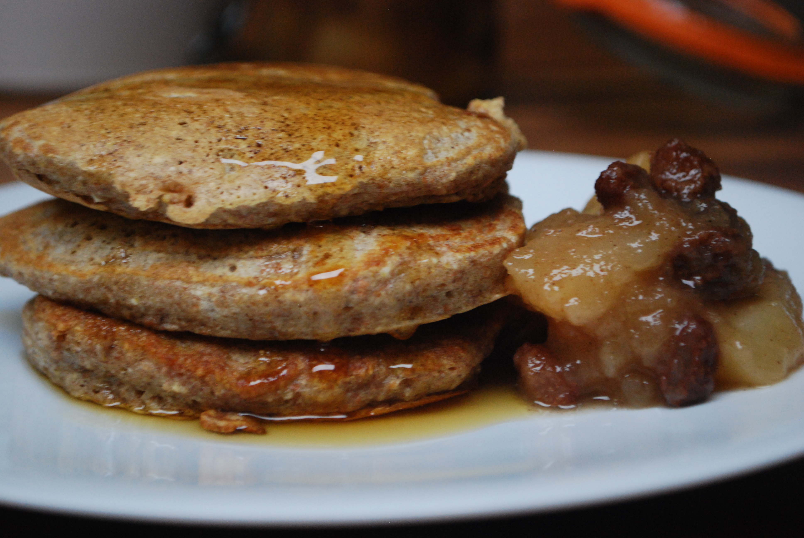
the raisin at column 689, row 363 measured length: 0.7 inches
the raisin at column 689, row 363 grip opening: 0.4 inches
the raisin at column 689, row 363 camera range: 8.8 inches
